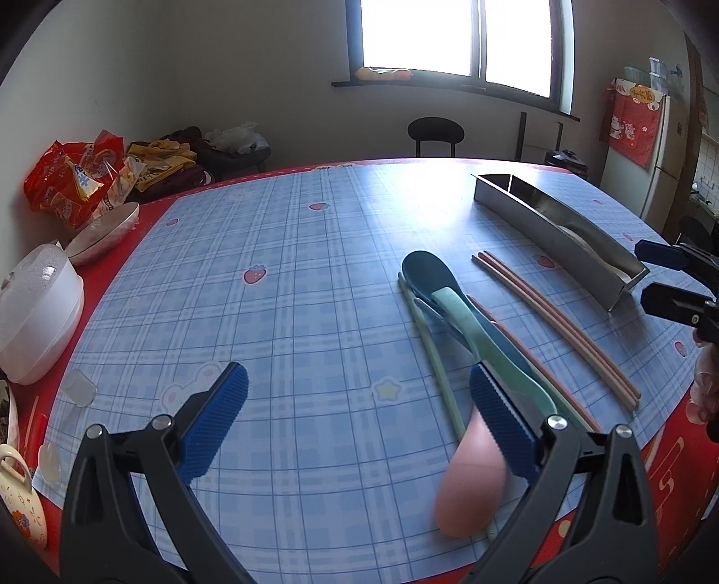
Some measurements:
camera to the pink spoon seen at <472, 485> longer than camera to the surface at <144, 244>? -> no
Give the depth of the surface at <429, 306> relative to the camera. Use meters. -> I'd say 0.206 meters.
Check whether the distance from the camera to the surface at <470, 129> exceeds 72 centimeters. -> yes
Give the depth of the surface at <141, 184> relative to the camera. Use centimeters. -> It's 54.9 centimeters away.
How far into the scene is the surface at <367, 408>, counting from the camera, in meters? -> Approximately 0.163 meters.
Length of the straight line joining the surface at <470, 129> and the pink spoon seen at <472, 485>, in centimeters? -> The distance is about 150.7 centimeters.
